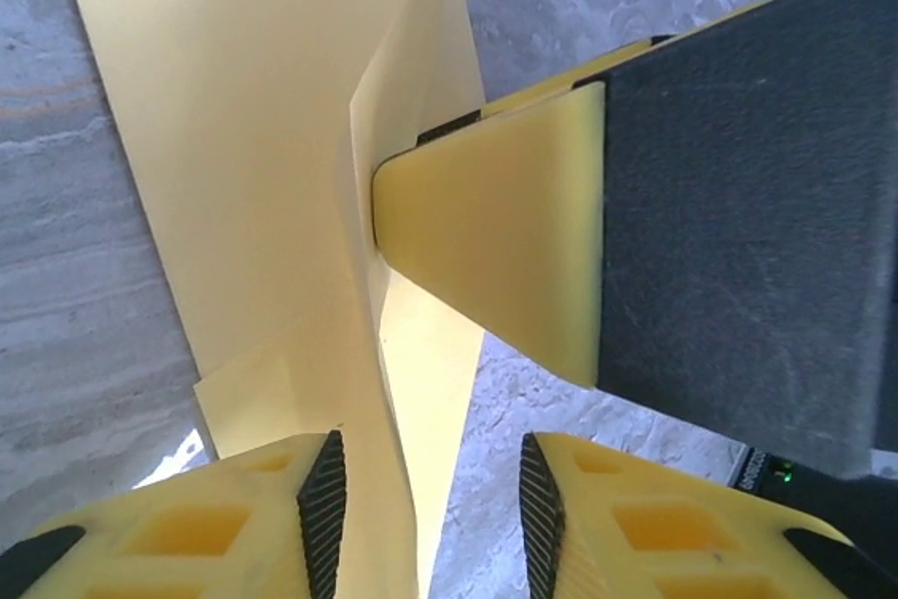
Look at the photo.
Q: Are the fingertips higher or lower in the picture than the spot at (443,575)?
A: higher
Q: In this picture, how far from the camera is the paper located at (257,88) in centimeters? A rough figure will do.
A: 11 cm
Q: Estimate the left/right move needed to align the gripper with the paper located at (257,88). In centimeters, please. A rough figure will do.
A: left by 3 cm
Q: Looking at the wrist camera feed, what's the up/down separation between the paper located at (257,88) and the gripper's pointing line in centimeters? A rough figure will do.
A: up by 5 cm
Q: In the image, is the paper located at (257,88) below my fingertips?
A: no
